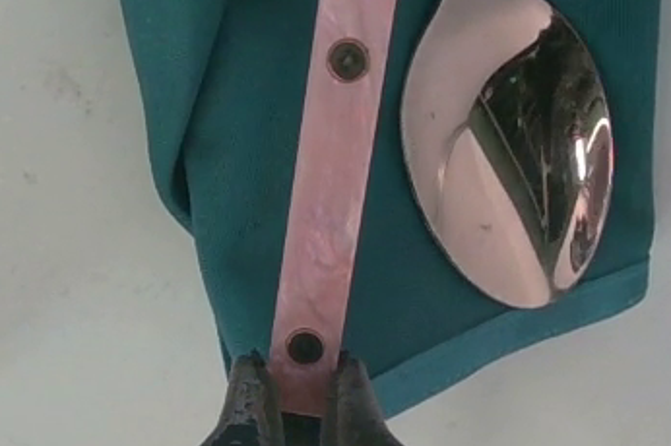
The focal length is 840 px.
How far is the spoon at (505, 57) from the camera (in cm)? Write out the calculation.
Real span ≈ 3.3 cm
Endpoints: (412, 68), (587, 49)
Span in pixels = √((587 - 412)² + (68 - 49)²) = 176 px
Distance from the camera = focal length · real span / span in pixels = 840 · 3.3 / 176 = 15.8 cm
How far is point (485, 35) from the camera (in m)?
0.149
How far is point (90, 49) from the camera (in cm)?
16.0
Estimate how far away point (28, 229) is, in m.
0.178
